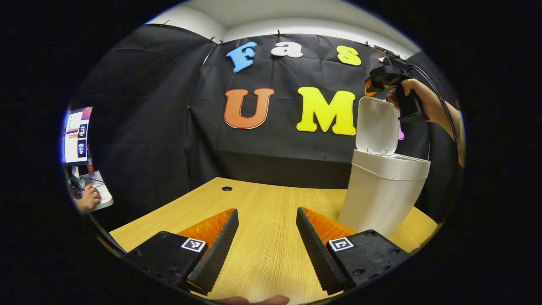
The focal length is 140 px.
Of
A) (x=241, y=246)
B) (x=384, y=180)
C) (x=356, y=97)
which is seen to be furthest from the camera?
(x=356, y=97)

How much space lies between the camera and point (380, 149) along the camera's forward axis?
0.31m

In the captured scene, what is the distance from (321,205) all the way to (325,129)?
424 mm

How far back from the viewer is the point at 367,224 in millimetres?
198

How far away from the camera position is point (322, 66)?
2.018ft

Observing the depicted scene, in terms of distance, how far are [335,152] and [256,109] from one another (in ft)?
1.61

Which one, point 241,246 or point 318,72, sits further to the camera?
point 318,72

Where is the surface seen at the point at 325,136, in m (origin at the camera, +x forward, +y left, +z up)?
(0.648, -0.291, 0.117)

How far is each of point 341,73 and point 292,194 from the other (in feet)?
2.75

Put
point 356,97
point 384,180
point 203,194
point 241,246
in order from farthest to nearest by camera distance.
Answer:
point 356,97 > point 203,194 > point 241,246 > point 384,180

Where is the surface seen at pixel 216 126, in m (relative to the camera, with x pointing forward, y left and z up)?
(0.718, 0.301, 0.190)

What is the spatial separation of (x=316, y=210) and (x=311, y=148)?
35.5cm

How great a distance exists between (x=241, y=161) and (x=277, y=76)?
608mm

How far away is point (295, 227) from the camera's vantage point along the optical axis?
327mm

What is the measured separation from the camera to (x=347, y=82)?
1.958ft

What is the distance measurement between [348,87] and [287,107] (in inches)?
15.89

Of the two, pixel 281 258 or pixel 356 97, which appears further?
pixel 356 97

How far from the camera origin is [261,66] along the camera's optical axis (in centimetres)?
67.4

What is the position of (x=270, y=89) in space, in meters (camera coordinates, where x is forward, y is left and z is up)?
(0.684, -0.011, 0.428)

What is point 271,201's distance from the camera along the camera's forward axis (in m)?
0.49

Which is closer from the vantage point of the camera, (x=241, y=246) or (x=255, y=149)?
(x=241, y=246)

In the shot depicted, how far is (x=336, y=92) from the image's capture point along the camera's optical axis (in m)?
0.61

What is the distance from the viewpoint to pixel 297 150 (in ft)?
2.22
